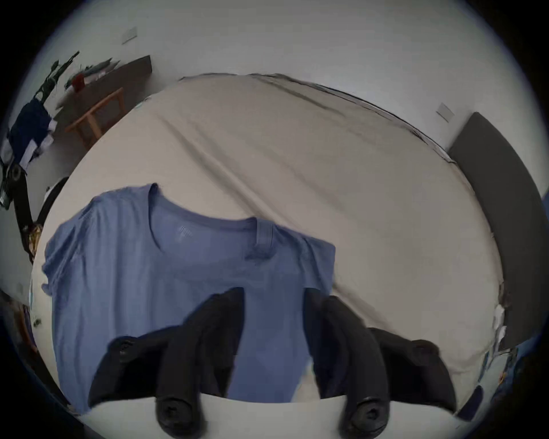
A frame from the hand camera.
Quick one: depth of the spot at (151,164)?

Around 9.8 inches

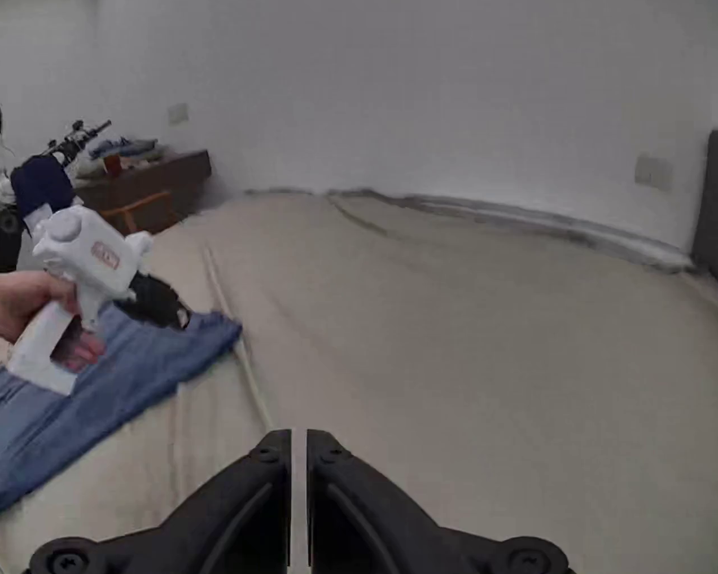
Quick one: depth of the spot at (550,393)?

Around 17.1 inches

